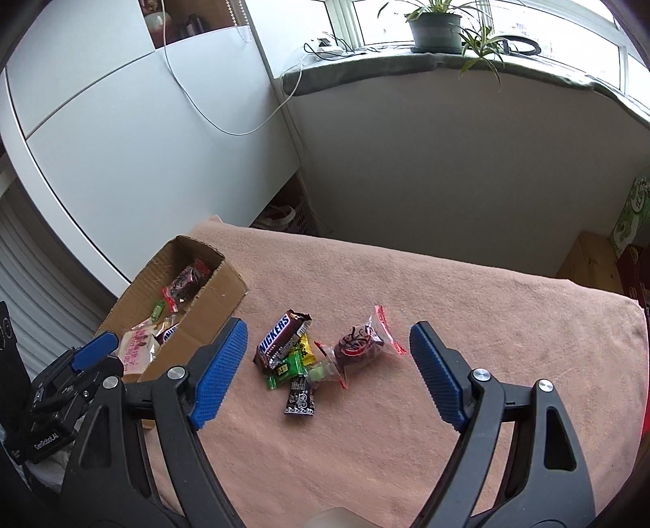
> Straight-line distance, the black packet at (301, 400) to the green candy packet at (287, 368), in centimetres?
around 3.7 centimetres
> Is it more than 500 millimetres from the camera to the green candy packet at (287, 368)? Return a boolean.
false
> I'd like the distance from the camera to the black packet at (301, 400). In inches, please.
around 8.1 inches
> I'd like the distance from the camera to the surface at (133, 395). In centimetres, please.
around 5.4 centimetres
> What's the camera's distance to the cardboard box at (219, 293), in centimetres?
around 27.8 centimetres
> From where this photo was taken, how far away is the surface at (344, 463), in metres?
around 0.162 metres
